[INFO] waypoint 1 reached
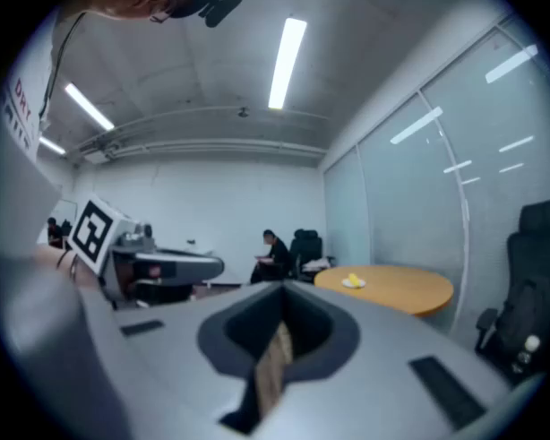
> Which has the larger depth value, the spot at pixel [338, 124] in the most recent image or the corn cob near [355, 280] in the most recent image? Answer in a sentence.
The spot at pixel [338, 124] in the most recent image is deeper.
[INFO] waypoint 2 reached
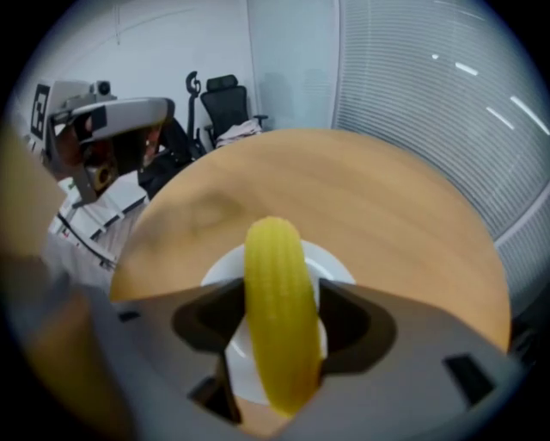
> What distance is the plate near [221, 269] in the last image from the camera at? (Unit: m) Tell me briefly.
Roughly 0.11 m.
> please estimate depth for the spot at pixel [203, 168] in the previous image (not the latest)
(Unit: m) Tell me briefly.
About 2.72 m from the camera.
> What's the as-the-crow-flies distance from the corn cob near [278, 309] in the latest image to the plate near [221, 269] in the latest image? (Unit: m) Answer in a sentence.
That's roughly 0.07 m.
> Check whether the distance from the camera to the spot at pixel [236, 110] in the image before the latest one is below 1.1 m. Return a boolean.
false
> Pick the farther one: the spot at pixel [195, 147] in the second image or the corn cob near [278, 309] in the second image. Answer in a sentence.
The spot at pixel [195, 147] in the second image is farther.
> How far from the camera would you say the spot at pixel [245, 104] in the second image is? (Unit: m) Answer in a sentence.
It's 1.20 m away.
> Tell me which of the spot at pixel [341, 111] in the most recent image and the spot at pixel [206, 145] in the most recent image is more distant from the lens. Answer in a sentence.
The spot at pixel [206, 145] in the most recent image is the more distant one.
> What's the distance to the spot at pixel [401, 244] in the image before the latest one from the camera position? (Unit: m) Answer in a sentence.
I'd say 1.02 m.
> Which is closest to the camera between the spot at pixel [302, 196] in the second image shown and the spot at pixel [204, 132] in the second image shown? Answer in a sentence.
That would be the spot at pixel [302, 196] in the second image shown.
